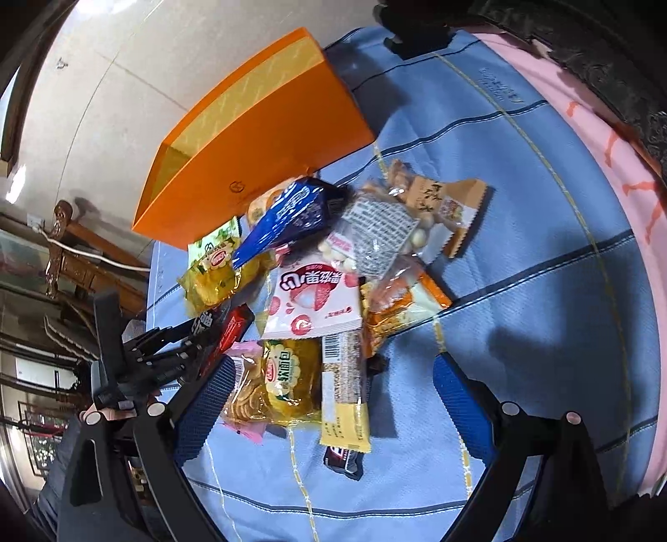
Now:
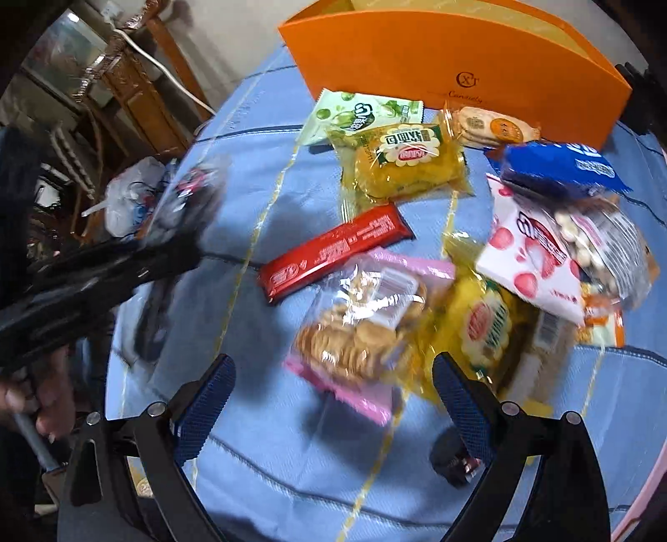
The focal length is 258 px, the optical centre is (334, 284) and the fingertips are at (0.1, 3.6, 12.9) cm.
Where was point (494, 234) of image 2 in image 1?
[271, 304]
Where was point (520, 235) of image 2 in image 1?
[285, 293]
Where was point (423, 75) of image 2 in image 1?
[216, 204]
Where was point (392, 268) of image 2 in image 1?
[233, 354]
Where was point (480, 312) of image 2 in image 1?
[269, 363]
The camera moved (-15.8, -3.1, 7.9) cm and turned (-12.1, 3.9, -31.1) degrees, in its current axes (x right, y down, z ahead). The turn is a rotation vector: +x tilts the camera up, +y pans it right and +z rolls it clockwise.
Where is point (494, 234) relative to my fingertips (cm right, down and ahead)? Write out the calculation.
Same point in image 1: (271, 304)
Lens distortion: too large to triangulate
Depth by eye: about 13.5 cm
Right of the camera: about 9.8 cm
Down from the camera: about -3.0 cm
Offset = (right, down, depth) - fingertips = (9.8, -3.0, 13.5) - (0.1, 3.6, 12.9) = (9.7, -6.6, 0.6) cm
Would closing now pinch that exact spot? no
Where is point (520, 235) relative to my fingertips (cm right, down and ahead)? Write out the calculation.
Same point in image 1: (285, 293)
Lens distortion: too large to triangulate
Depth by eye: about 13.0 cm
Right of the camera: about 11.8 cm
Down from the camera: about -3.1 cm
Offset = (right, down, depth) - fingertips = (11.8, -3.1, 13.0) - (0.1, 3.6, 12.9) = (11.7, -6.7, 0.1) cm
Would closing now pinch that exact spot? no
